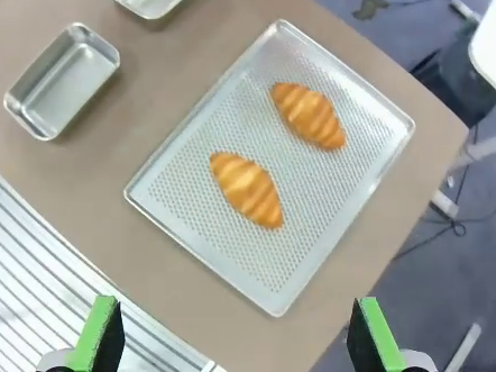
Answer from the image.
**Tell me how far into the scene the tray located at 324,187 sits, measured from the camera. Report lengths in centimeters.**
64.0 cm.

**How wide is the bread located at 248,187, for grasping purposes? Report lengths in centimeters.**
6.7 cm.

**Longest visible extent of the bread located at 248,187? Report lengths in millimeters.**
129 mm.

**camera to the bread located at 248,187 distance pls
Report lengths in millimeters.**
580 mm.

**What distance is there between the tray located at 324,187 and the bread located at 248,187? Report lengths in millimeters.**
137 mm.

